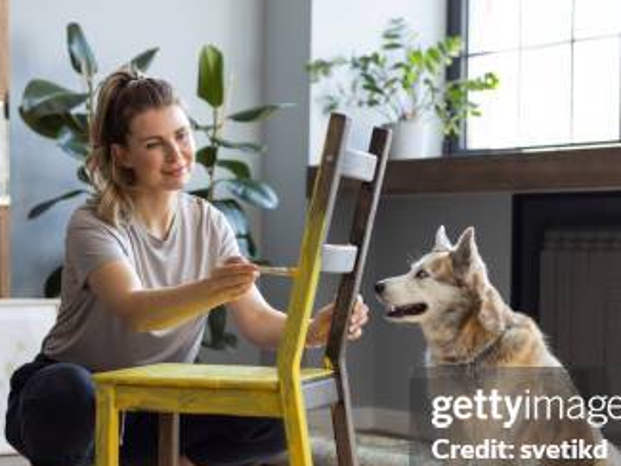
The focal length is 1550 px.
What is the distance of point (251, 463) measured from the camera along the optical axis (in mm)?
3066

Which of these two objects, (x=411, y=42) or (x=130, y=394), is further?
(x=411, y=42)

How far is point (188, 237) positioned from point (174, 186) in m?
0.14

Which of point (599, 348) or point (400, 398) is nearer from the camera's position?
point (599, 348)

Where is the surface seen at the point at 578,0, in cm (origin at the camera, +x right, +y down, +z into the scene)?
(88, -76, 516)

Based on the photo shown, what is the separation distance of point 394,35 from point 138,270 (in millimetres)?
2691

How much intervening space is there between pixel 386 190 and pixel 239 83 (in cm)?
78

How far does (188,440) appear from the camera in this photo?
3.06 metres

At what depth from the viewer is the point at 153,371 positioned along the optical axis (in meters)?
2.69

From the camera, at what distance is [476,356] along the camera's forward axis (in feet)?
10.6

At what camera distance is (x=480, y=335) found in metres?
3.24

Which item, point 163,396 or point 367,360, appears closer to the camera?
point 163,396

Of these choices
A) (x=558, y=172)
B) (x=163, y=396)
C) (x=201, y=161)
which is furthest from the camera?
(x=201, y=161)

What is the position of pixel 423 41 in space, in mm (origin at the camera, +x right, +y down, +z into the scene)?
(408, -694, 5655)

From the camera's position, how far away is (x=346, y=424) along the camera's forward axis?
2772mm

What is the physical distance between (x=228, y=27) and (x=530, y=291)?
1.56 metres

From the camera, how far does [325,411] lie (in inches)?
217

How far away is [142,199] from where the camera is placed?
297 centimetres

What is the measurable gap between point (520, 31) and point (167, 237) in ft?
8.88

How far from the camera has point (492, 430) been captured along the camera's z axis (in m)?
3.13

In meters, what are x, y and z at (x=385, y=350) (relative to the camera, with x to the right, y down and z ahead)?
(0.27, 0.43, 5.64)

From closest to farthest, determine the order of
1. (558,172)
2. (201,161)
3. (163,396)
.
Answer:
1. (163,396)
2. (558,172)
3. (201,161)

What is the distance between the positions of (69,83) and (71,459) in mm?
2690
